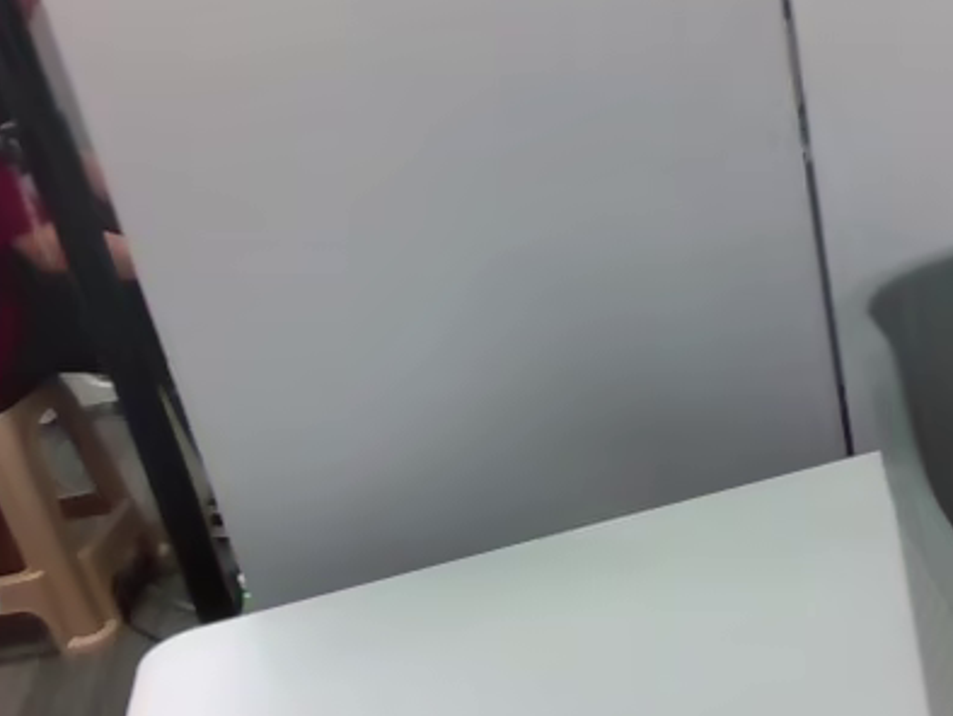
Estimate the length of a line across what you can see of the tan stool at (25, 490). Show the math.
True span: about 43.2 cm
Edges: (1, 397), (68, 652)
Apparent span = sqrt((68 - 1)^2 + (652 - 397)^2) = 264 px
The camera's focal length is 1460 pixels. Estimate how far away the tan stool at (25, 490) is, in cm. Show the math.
Distance from the camera = focal length * true span / apparent span = 1460 * 43.2 / 264 = 238.9 cm
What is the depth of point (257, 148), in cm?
78.3
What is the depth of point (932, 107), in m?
0.821
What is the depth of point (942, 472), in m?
0.480
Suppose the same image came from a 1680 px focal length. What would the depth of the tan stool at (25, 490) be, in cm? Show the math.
Distance from the camera = focal length * true span / apparent span = 1680 * 43.2 / 264 = 274.9 cm
